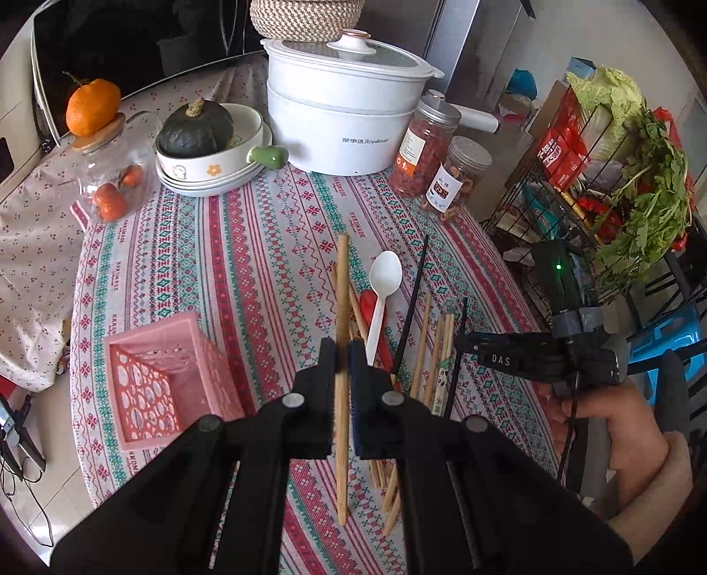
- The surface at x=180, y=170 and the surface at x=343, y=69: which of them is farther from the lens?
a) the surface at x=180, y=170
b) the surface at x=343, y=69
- a)
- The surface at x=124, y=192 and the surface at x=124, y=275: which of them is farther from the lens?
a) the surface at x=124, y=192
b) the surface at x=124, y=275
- a)
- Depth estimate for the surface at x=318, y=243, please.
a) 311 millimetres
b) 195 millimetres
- a)
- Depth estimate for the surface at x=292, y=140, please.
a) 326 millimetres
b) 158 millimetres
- a)
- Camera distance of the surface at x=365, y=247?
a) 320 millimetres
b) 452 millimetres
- a)
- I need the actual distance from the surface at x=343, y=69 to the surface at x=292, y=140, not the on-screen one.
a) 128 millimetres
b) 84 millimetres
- a)
